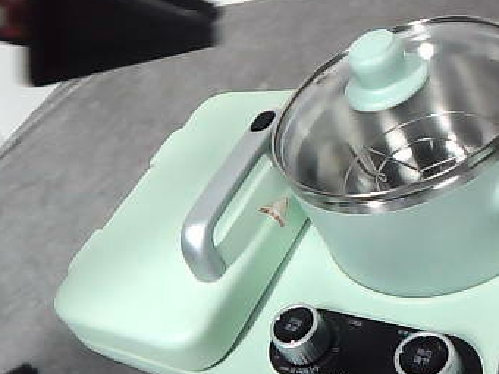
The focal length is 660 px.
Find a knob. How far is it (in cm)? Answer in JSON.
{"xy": [300, 329], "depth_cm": 39.5}
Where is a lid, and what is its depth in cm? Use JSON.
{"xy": [370, 143], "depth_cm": 40.5}
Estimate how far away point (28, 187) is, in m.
0.850
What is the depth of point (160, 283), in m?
0.459
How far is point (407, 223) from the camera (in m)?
0.353
